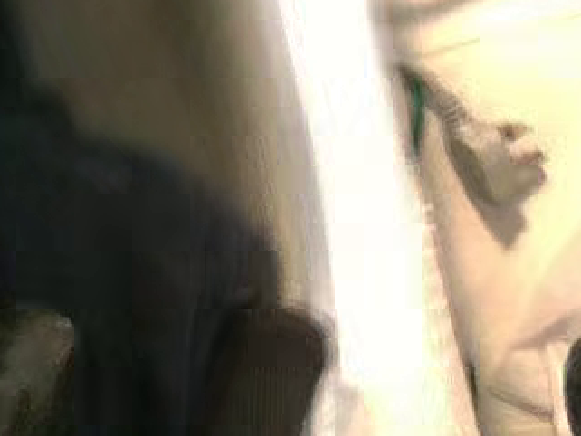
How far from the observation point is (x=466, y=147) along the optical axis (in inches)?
19.01

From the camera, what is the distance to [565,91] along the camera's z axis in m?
0.467

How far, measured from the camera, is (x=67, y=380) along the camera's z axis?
3.48 inches

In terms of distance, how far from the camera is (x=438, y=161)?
487 mm

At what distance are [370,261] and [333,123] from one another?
0.050 meters

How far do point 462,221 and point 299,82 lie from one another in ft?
0.868

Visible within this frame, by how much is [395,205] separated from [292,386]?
0.123 metres

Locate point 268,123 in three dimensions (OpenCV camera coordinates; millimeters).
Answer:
(-7, -28, 226)

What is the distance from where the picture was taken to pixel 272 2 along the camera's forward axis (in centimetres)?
25.0

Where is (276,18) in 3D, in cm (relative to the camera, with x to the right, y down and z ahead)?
(-0.5, -6.5, 25.0)

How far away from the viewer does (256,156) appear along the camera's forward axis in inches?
8.82

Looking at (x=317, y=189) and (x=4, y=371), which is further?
(x=317, y=189)

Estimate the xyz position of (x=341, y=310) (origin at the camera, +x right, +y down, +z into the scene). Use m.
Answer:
(0.017, 0.031, 0.247)

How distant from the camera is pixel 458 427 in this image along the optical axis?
265mm

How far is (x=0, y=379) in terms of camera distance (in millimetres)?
73

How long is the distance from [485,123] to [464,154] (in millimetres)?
23

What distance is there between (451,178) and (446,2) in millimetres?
110

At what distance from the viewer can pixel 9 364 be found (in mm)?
76
